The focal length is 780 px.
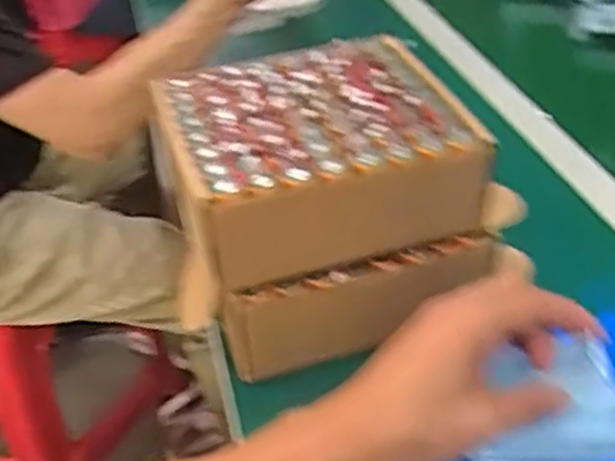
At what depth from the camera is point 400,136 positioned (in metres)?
0.513

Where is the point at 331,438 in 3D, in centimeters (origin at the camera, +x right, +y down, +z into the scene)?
(1.2, 10.3, 40.0)

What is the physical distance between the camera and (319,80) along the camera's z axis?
1.874 feet

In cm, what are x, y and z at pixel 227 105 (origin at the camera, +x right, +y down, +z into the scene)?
(-5.6, -8.8, 54.8)

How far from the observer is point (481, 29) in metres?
1.388

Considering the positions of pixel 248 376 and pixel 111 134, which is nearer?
pixel 248 376

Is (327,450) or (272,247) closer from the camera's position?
(327,450)

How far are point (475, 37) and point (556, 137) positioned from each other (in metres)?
0.622

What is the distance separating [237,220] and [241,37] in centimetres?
58.8

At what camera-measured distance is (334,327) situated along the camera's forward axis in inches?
21.23

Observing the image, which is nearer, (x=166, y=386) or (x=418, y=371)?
(x=418, y=371)

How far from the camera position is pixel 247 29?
1.002m

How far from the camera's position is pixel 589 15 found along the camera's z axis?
0.943 m

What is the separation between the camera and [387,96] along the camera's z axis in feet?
1.788

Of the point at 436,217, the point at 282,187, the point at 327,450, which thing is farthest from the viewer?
the point at 436,217

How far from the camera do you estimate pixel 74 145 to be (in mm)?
878

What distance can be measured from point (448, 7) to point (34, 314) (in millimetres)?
851

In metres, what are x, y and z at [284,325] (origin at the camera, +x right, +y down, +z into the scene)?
(-0.015, 0.063, 0.526)

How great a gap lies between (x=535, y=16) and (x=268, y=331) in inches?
33.62

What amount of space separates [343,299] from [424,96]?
16.0 centimetres

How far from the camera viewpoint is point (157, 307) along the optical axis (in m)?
1.037

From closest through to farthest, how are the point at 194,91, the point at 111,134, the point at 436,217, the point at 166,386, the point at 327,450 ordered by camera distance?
the point at 327,450 → the point at 436,217 → the point at 194,91 → the point at 111,134 → the point at 166,386

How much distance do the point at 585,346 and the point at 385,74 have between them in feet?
0.772
